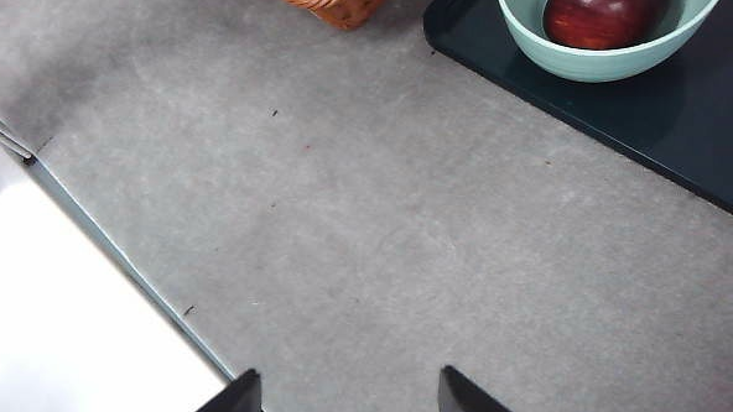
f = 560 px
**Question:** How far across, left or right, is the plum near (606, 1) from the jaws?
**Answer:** Right 14.2 cm

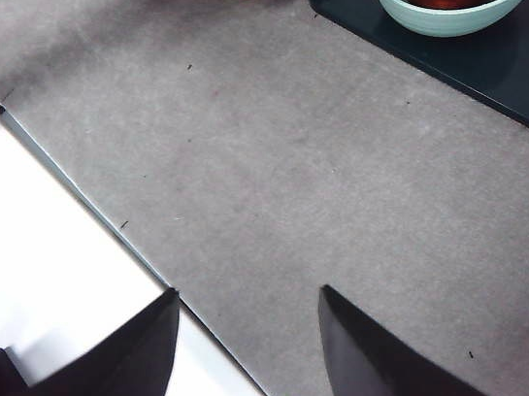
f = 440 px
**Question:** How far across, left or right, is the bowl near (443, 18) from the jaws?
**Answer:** Right 12.8 cm

